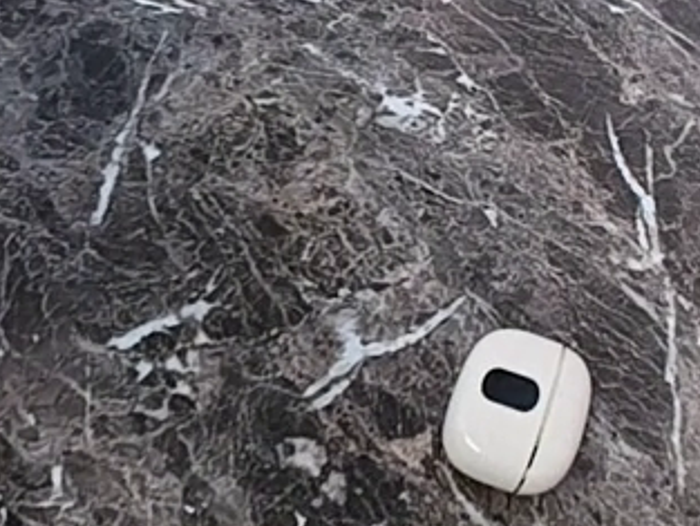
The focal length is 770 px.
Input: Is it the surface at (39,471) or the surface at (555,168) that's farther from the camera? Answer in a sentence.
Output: Between the surface at (39,471) and the surface at (555,168), the more distant from the lens is the surface at (555,168).
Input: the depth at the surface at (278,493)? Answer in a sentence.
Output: The distance from the camera to the surface at (278,493) is 239 millimeters.
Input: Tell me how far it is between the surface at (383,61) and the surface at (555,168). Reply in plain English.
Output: Straight-line distance, the surface at (383,61) to the surface at (555,168): 94 millimeters.
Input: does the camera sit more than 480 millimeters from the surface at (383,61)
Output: No
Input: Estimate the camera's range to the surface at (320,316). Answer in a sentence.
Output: Looking through the camera, the surface at (320,316) is about 275 millimeters away.
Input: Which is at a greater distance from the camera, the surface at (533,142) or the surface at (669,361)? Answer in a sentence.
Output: From the camera's viewpoint, the farther of the surface at (533,142) and the surface at (669,361) is the surface at (533,142).
